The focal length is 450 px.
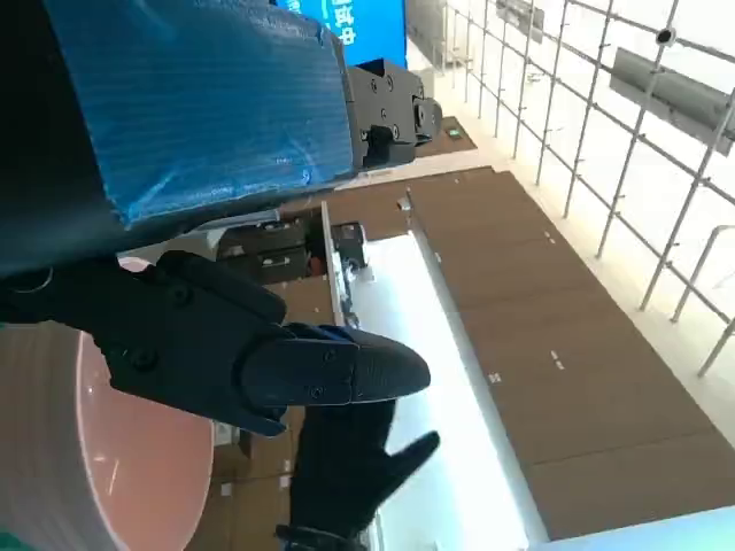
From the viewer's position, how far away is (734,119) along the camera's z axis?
233.1cm

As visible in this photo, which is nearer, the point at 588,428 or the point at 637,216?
the point at 588,428

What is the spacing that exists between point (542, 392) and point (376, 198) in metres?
2.131

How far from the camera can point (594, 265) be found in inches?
124.38

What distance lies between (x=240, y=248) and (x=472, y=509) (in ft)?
7.373

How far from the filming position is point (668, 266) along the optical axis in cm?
286.4

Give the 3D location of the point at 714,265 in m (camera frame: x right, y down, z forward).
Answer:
(2.080, -0.075, 2.657)

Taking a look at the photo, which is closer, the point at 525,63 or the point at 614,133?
the point at 614,133

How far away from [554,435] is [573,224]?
1.923 meters

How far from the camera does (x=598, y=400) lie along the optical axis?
88.03 inches

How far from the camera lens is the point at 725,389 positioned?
241.3cm

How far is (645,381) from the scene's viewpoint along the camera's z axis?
2287 mm

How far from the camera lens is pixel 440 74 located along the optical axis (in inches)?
204.79

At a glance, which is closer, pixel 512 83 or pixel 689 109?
pixel 689 109

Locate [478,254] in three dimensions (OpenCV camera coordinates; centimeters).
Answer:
(76.3, -16.3, 306.2)

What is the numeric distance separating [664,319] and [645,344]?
46.1 cm

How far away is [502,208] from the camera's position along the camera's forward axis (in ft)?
11.095

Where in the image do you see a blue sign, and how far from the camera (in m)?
[357,23], 1.219 m
